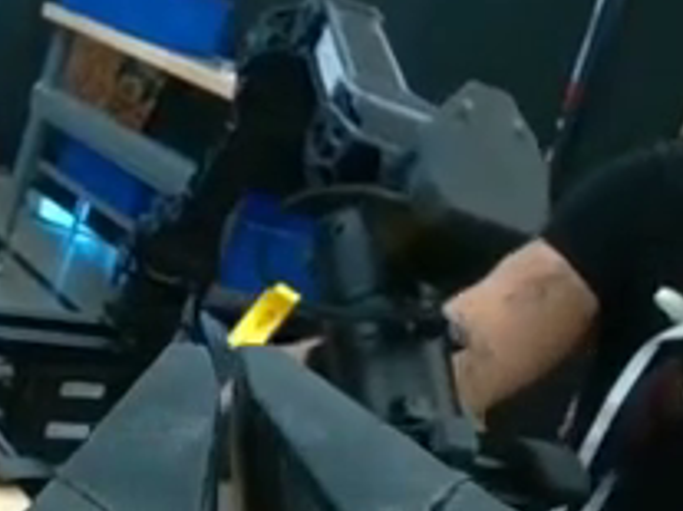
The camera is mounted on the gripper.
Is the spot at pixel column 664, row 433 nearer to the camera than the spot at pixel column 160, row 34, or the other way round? The spot at pixel column 664, row 433
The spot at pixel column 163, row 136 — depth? Approx. 344cm
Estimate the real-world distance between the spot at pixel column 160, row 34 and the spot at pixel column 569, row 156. Approx. 154cm
